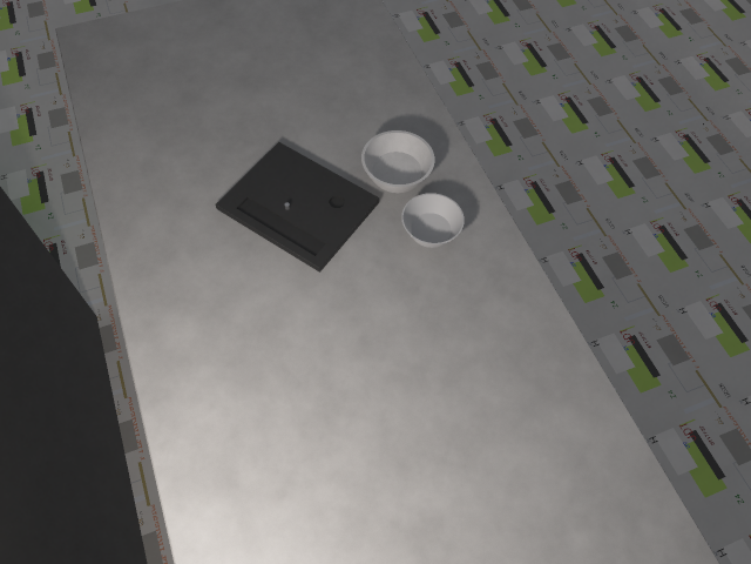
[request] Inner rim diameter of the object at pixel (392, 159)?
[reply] about 9.8cm
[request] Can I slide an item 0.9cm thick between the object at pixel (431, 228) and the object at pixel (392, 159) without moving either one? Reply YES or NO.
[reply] YES
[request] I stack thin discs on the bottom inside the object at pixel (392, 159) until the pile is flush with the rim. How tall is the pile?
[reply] about 2.8cm
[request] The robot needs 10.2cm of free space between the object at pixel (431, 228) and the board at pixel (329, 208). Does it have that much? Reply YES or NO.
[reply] NO
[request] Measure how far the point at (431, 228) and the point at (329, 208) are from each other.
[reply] about 14.7cm
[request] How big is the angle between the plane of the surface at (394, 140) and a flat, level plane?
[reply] about 66 degrees
